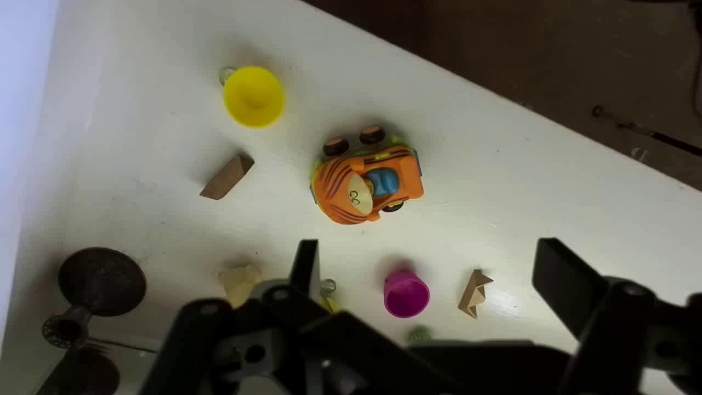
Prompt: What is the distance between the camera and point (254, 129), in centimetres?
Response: That's 43.4 centimetres.

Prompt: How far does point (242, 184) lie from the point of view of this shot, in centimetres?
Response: Estimated at 45.4 centimetres.

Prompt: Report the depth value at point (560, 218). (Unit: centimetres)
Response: 51.3 centimetres from the camera.

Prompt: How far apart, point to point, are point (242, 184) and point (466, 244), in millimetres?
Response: Best guess: 288 millimetres.

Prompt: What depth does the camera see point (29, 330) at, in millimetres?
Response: About 424 millimetres from the camera.

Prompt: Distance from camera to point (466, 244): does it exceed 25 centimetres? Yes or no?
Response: Yes

